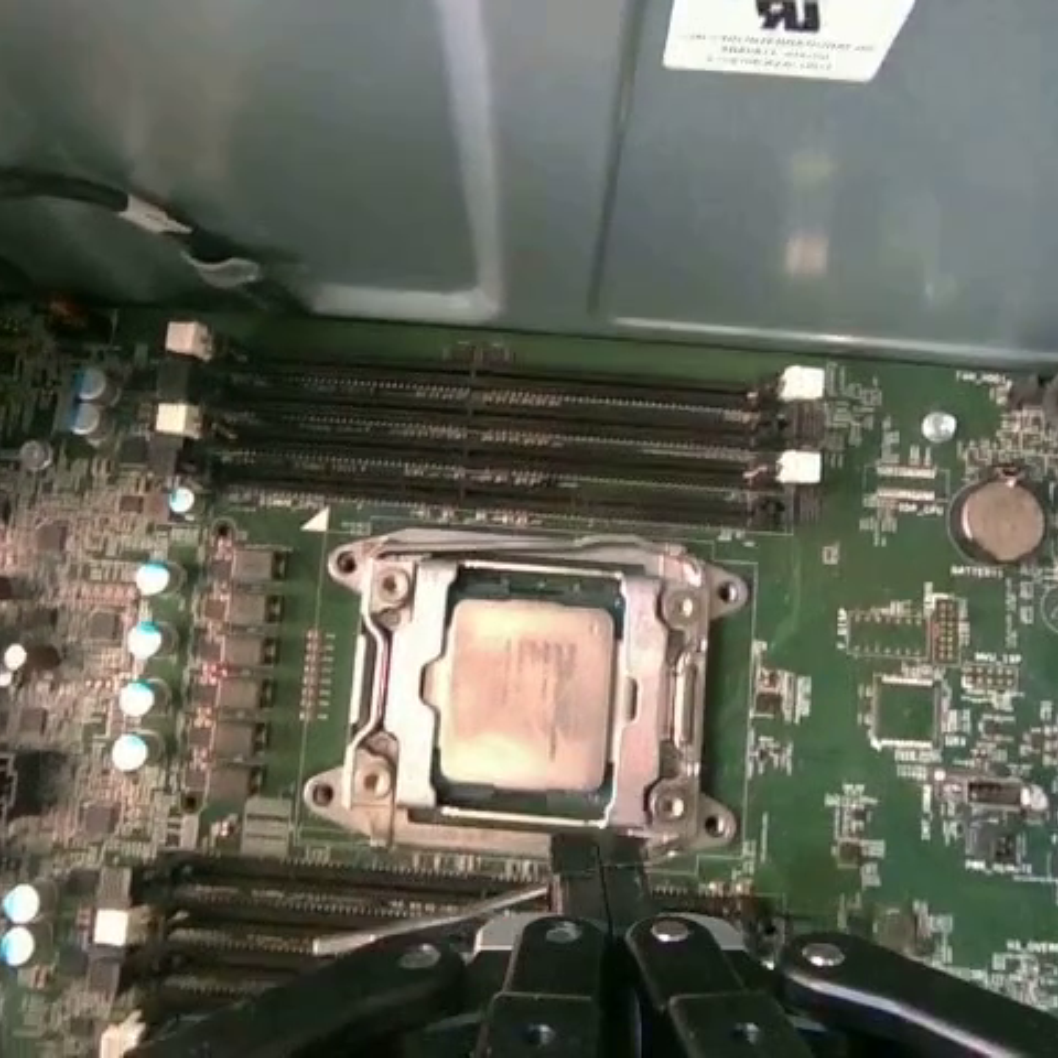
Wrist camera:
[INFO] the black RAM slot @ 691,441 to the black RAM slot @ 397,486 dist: 2.9 inches.
